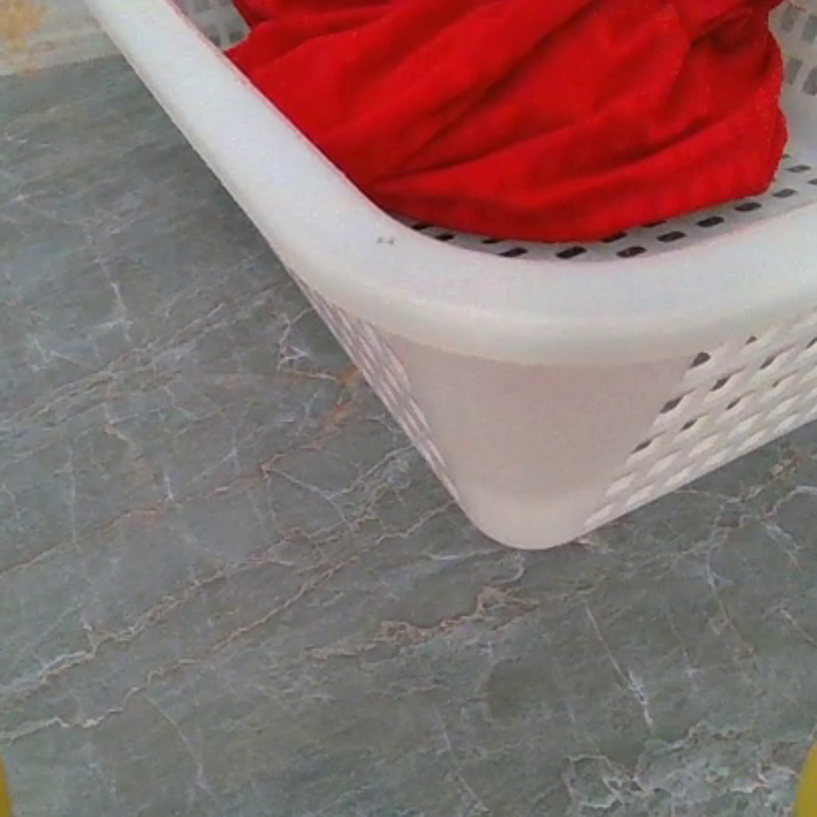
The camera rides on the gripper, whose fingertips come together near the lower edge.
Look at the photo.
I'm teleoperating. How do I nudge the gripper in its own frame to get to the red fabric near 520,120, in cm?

right by 3.4 cm, up by 6.6 cm, forward by 17.8 cm

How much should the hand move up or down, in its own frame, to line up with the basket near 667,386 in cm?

up by 3.0 cm

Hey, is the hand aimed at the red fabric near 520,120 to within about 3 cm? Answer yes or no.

no

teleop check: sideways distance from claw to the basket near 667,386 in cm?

right by 4.3 cm

